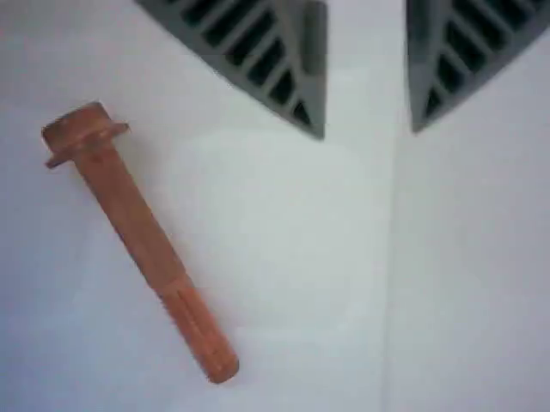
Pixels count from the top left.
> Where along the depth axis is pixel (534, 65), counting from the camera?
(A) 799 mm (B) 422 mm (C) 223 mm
C
